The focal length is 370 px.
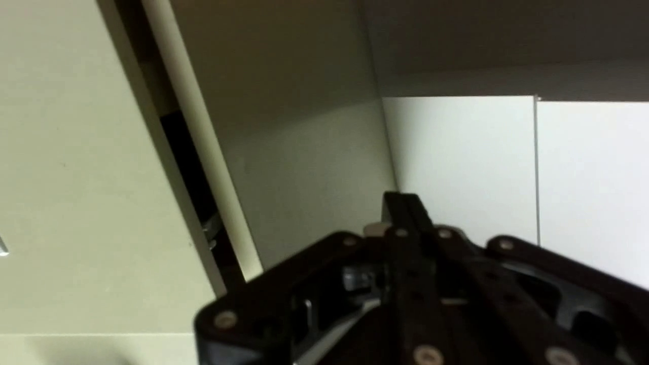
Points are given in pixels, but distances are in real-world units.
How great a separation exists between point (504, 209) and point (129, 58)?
2.111 ft

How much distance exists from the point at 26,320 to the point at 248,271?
5.82 inches

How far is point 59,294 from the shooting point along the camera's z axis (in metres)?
0.222

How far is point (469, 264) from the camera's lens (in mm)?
102

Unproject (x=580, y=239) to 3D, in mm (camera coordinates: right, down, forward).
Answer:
(391, 86, 576)

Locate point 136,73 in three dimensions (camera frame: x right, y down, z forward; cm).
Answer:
(-8.6, -5.0, 16.7)

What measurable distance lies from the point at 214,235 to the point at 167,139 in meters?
0.057

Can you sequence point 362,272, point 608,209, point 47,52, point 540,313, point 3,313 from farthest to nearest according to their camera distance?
point 608,209
point 3,313
point 47,52
point 362,272
point 540,313

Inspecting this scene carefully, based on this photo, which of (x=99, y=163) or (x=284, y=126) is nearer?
(x=99, y=163)

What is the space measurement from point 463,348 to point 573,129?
562 mm

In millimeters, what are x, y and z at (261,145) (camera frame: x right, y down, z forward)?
(-43, -25, 241)

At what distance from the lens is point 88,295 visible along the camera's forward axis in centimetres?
21.7

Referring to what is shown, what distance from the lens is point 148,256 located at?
0.198m

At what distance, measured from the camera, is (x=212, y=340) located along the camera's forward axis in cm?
7.9

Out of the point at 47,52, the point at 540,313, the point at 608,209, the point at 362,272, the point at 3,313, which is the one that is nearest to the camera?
the point at 540,313

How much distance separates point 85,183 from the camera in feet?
0.617

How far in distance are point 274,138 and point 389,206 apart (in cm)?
13.3

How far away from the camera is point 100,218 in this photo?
0.194 metres

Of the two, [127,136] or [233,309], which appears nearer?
[233,309]

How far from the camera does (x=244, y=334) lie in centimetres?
8.3

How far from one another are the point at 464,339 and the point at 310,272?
0.137ft

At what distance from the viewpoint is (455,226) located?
29.89 inches

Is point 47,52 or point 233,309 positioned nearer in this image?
point 233,309
